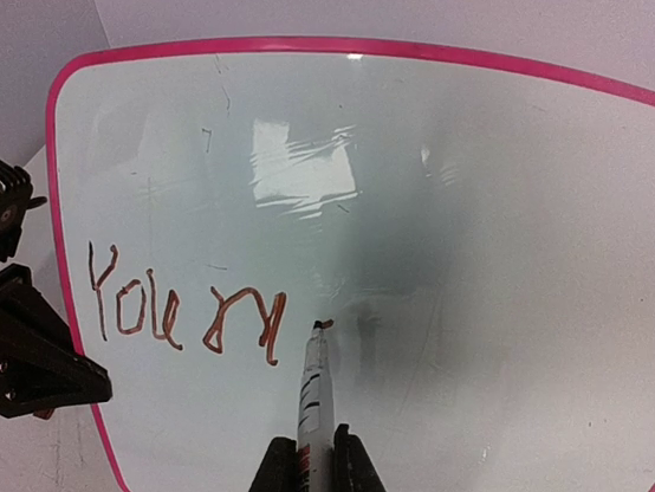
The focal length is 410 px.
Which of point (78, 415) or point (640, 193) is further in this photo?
point (78, 415)

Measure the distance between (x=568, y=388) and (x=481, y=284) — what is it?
7.1 cm

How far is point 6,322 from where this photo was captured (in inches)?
6.59

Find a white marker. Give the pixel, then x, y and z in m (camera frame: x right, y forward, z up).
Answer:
[312,390], at (-0.004, 0.113, -0.042)

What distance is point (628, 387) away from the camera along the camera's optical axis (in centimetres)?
14.9

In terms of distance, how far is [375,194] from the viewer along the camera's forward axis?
0.458 feet

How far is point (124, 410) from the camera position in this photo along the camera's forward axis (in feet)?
0.63

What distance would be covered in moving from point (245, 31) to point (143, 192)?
47.4 cm

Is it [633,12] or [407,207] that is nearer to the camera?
[407,207]

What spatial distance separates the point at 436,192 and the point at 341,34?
429 millimetres

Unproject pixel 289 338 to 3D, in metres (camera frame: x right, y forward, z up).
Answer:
(-0.015, 0.162, -0.038)

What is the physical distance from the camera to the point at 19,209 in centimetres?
16.9

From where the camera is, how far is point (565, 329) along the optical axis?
0.476ft

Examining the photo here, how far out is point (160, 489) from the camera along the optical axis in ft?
0.70

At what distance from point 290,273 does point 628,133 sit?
0.14 m

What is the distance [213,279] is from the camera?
15.9 cm

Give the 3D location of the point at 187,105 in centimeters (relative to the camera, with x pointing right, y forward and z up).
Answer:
(-5.1, 13.7, 5.2)

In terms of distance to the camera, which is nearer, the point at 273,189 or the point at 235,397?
the point at 273,189
